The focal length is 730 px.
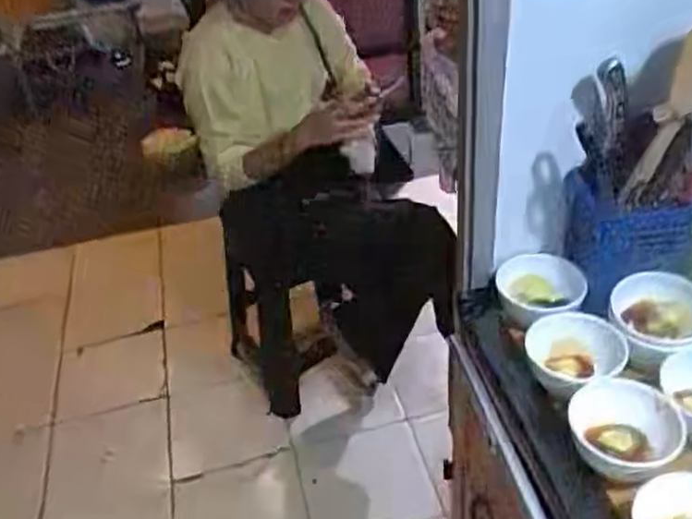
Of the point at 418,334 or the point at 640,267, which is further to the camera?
the point at 418,334

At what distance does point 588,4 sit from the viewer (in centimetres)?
79.9

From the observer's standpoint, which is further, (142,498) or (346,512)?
(142,498)

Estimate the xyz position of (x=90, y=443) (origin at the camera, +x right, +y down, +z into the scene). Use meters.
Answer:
(-0.657, 0.475, 1.963)

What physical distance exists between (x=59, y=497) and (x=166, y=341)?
0.453m

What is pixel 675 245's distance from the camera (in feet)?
2.396

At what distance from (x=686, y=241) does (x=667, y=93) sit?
169 mm

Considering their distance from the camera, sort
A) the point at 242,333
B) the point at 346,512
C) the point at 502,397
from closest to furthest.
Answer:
the point at 502,397 < the point at 346,512 < the point at 242,333

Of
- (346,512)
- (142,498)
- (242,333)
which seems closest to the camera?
(346,512)

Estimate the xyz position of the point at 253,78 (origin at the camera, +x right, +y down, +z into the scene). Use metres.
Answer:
(-0.174, -0.344, 1.397)

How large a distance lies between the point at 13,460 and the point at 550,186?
1.725m

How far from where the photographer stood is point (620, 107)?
2.252 feet

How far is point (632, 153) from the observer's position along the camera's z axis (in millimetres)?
694

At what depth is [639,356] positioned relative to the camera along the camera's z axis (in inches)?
26.44

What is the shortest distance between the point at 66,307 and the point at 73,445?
15.30 inches

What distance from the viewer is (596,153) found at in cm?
73.2

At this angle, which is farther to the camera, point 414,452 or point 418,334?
point 418,334

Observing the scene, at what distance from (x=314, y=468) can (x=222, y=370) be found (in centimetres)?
43.1

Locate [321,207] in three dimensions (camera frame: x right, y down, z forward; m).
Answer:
(-0.056, -0.121, 1.697)

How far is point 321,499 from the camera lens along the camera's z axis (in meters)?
1.670

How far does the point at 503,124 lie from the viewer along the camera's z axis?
107.9 centimetres

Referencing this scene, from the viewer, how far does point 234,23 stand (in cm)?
127.0

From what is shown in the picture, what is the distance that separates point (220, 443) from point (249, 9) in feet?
3.841
